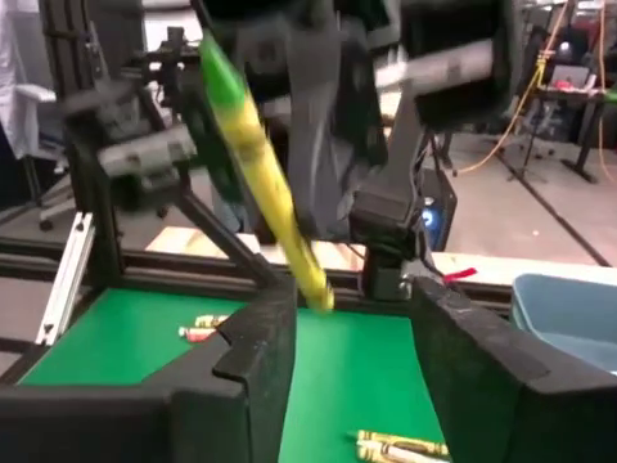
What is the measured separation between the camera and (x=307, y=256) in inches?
4.77

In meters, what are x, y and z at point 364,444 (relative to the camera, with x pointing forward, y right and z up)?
(0.359, 0.048, -0.183)

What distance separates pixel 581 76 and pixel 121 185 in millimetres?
4580

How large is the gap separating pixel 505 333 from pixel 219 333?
0.167 ft

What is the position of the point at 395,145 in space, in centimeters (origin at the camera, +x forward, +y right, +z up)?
(47.1, 9.9, 9.7)

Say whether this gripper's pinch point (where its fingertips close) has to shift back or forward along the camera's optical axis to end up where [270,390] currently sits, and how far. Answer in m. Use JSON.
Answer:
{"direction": "back", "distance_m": 0.036}

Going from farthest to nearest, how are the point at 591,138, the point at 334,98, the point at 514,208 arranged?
the point at 591,138 → the point at 514,208 → the point at 334,98

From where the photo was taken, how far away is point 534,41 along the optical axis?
359.7cm

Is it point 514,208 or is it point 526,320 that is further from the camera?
point 514,208

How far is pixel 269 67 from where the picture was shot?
0.17 meters

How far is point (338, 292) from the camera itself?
21.78 inches

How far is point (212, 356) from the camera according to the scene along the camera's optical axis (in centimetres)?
6.6

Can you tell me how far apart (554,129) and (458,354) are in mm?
4924

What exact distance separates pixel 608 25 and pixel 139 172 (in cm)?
491.7

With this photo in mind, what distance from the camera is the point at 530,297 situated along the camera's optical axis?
488mm

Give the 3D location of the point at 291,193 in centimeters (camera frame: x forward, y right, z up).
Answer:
(12.0, -0.5, 1.1)

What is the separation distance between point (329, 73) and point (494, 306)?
0.48 m

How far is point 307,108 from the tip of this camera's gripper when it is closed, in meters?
0.07

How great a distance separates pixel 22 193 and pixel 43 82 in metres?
0.70

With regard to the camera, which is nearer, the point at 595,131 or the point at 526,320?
the point at 526,320

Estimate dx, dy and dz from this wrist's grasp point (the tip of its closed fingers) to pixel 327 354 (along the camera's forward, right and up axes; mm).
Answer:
(359, 6, -120)

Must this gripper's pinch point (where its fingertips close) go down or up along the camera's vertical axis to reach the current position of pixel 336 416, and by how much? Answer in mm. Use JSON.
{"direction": "down", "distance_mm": 156}

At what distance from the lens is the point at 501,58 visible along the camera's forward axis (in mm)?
162

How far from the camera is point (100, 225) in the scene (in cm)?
51.6

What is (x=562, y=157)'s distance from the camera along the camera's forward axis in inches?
167.39

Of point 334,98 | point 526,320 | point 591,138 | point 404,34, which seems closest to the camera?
point 334,98

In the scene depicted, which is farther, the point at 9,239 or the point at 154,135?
the point at 9,239
